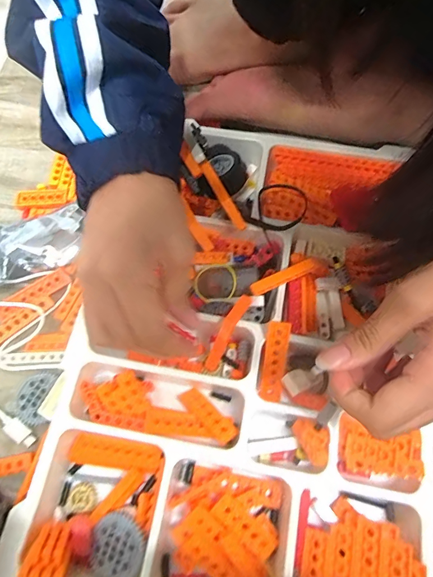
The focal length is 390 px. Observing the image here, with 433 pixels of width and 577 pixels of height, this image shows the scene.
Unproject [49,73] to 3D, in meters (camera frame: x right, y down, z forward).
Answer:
(-0.093, -0.119, 0.213)

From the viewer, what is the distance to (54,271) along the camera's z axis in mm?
339

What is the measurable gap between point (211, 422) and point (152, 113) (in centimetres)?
21.2

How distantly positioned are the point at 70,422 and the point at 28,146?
0.290 m

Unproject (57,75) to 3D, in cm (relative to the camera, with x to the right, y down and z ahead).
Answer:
(-8.7, -11.6, 21.1)

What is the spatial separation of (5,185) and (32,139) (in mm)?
60

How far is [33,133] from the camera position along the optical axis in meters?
0.407

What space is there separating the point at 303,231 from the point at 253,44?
19.7cm

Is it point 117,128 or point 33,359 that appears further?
point 33,359

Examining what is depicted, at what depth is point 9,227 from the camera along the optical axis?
0.354 m

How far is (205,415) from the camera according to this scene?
0.935ft

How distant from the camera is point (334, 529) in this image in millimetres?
255

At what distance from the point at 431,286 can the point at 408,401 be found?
6.0 centimetres

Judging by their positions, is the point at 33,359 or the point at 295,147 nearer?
the point at 33,359

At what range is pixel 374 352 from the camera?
20.8 cm

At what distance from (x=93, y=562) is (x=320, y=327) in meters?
0.229

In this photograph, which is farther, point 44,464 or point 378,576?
point 44,464

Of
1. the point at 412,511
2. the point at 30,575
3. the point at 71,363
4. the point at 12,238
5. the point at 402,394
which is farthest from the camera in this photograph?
the point at 12,238

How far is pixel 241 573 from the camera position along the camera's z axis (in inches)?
9.63

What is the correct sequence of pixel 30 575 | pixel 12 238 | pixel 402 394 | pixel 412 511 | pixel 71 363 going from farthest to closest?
pixel 12 238, pixel 71 363, pixel 412 511, pixel 30 575, pixel 402 394

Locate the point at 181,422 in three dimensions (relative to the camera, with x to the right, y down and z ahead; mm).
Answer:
(-26, 98, 281)

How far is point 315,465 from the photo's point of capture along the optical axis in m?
0.257

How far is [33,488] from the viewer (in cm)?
25.4
